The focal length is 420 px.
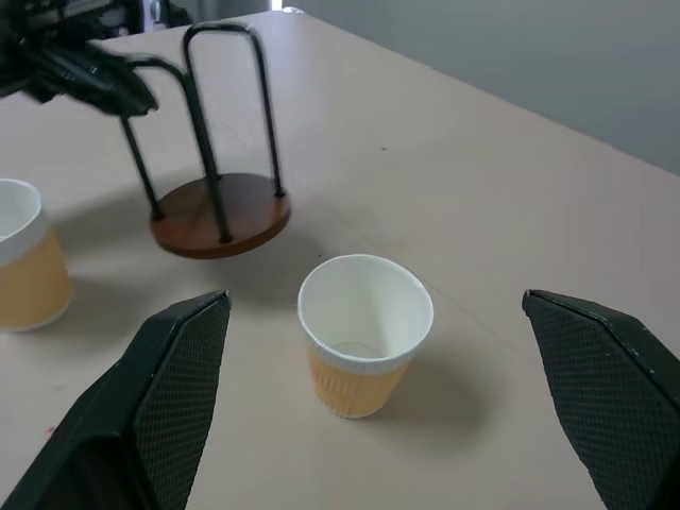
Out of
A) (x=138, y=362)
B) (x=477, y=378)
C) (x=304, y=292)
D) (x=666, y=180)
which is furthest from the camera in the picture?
(x=666, y=180)

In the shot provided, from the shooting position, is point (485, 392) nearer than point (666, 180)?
Yes

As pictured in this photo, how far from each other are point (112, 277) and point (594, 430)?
12.85 inches

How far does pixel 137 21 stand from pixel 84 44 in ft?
3.09

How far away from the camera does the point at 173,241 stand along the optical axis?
0.933 ft

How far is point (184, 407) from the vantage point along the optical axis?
7.2cm

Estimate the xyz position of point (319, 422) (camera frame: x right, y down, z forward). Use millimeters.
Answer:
(-9, 103, 257)

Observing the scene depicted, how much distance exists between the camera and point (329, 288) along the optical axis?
0.812 ft

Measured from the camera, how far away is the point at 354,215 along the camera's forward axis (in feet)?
1.31

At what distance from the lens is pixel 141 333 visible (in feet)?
0.24

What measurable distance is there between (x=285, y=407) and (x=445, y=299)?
153 mm

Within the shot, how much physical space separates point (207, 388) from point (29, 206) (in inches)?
10.17

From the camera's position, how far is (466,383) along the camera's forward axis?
28.2 centimetres

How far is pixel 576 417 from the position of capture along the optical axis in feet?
0.27

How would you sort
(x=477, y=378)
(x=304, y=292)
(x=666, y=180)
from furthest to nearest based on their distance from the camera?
1. (x=666, y=180)
2. (x=477, y=378)
3. (x=304, y=292)

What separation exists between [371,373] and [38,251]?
8.32 inches

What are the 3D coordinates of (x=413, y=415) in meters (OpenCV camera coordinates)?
(0.050, 0.101, 0.264)

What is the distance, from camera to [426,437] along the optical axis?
0.837 ft

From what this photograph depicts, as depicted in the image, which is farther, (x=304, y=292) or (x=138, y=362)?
(x=304, y=292)

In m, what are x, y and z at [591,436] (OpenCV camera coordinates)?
(0.048, 0.033, 0.077)

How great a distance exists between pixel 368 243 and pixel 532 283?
0.473 feet

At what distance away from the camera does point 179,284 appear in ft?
1.04
